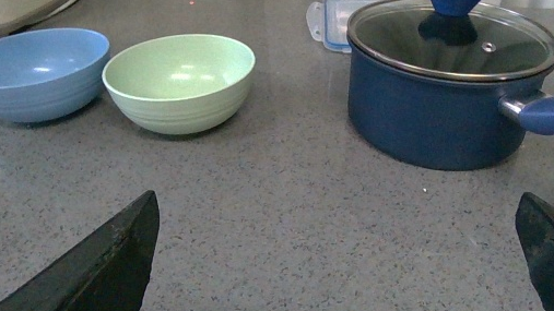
how wide would u say the green bowl @ column 179, row 84 is
Use a full sentence.
The green bowl @ column 179, row 84 measures 123 millimeters across.
Which of the green bowl @ column 179, row 84 and the blue bowl @ column 54, row 84 is at the front, depth-wise? Use a full sentence.
Of the green bowl @ column 179, row 84 and the blue bowl @ column 54, row 84, the lower depth value goes to the blue bowl.
